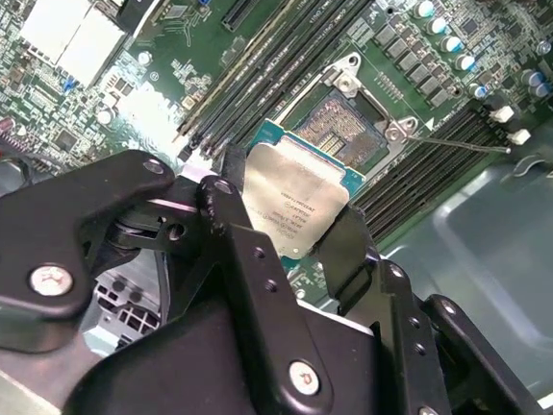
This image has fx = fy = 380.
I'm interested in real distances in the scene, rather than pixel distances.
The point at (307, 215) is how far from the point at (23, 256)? Roughly 10.3 cm.
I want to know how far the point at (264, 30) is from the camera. 22.1 cm, roughly.
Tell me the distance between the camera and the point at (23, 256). Roughly 6.0 cm.
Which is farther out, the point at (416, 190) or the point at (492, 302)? The more distant is the point at (416, 190).
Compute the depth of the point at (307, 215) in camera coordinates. Around 14.8 cm.
